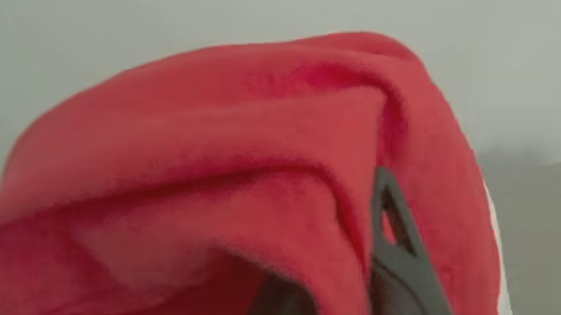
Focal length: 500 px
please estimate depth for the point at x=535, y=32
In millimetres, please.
510 millimetres
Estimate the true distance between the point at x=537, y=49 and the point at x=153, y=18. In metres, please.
0.428 metres
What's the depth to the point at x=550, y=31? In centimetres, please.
51.8 centimetres
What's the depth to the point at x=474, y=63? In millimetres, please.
502 millimetres
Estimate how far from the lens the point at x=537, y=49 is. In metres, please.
0.530 metres
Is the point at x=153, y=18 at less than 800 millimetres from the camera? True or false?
true
